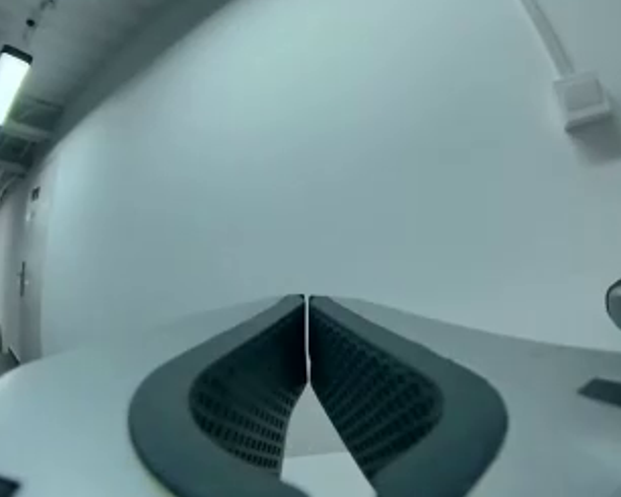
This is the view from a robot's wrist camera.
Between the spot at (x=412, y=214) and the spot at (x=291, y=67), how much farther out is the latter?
0.154 m

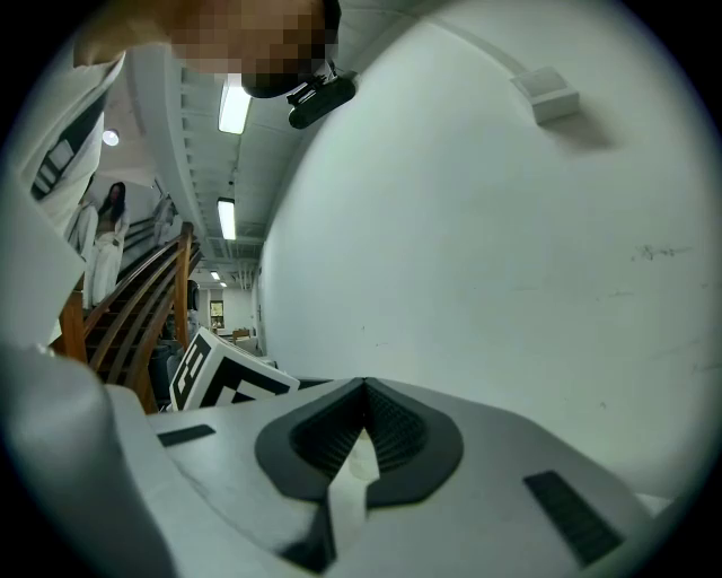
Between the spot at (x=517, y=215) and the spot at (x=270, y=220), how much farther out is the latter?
1.789 m

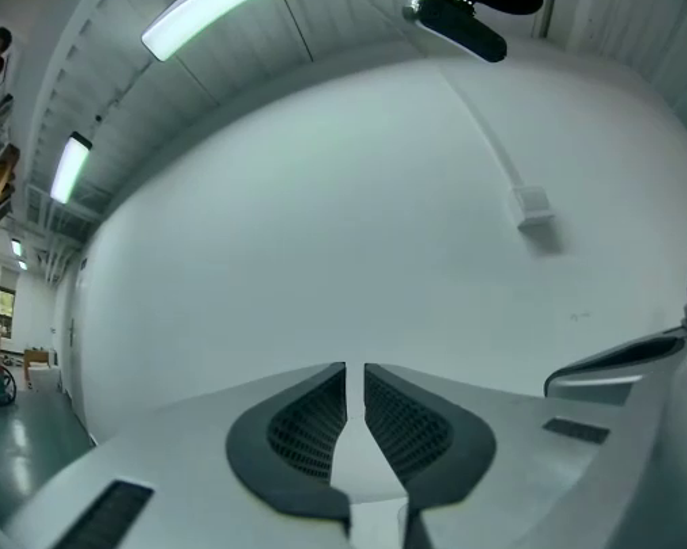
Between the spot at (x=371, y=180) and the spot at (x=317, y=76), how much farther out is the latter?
0.262 m

